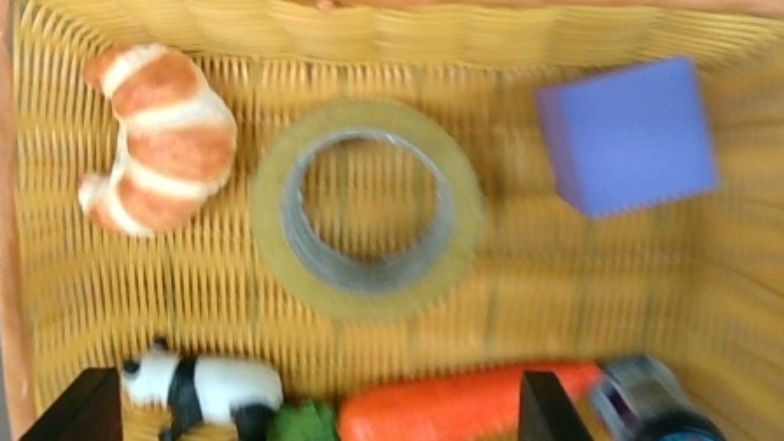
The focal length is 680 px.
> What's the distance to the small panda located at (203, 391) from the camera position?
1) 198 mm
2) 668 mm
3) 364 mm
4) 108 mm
3
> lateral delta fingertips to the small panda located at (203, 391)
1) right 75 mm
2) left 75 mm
2
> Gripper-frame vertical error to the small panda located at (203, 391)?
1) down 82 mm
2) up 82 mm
1
